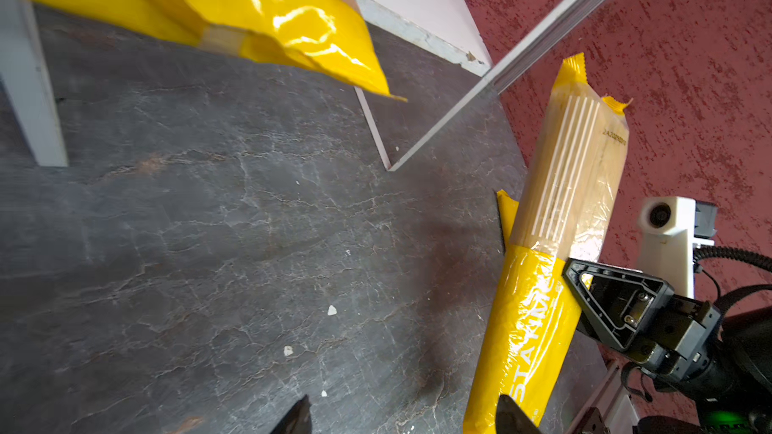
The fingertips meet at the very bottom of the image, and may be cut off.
how far forward must the claw go to be level with the yellow pack at pixel (557, 229)
Roughly is fine. Say it as you would aloud. Answer: Fifteen centimetres.
Would a move to the left bring the gripper in line with the yellow pack at pixel (557, 229)? Answer: Nope.
